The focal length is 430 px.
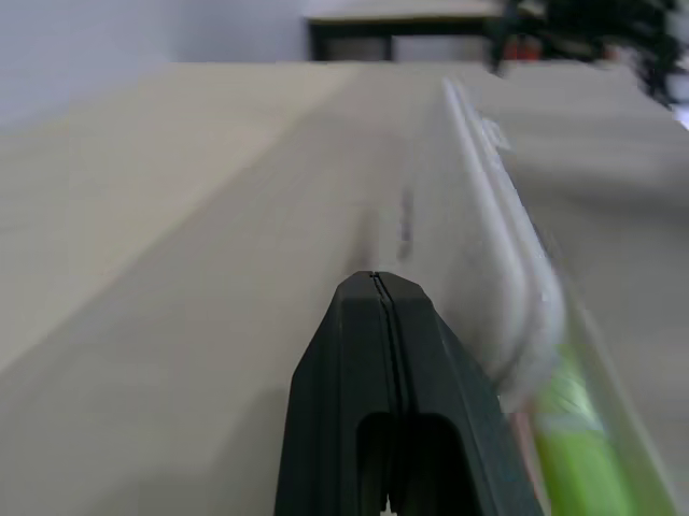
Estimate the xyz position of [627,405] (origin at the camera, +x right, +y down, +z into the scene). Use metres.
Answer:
(0.111, 0.057, 0.164)

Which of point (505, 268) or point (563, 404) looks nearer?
point (505, 268)

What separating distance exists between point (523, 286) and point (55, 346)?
0.771ft

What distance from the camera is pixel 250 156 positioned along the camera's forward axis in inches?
16.27

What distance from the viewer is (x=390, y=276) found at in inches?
3.26

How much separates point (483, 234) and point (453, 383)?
0.144 feet

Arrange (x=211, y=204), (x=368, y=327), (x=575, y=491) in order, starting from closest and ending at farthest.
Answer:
(x=368, y=327), (x=575, y=491), (x=211, y=204)

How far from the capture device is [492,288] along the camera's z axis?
0.083m

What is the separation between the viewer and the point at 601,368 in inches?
7.11

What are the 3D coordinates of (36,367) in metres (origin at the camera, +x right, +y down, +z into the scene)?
(-0.153, 0.053, 0.207)

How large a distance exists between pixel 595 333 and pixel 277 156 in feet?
1.020

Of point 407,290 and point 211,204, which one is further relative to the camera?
point 211,204

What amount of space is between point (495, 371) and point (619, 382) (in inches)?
5.29

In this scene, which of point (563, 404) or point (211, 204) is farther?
point (211, 204)

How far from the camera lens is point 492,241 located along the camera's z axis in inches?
3.54

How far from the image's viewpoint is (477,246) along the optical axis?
0.318ft

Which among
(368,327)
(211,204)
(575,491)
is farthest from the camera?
(211,204)

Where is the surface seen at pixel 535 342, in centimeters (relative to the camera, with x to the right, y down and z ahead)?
(3.3, 1.4, 7.2)

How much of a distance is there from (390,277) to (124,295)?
21.7 cm

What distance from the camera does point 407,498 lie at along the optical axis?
0.216ft

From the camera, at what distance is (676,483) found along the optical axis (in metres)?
0.139

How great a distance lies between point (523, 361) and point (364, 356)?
30mm

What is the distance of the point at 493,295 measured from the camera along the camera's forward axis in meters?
0.082
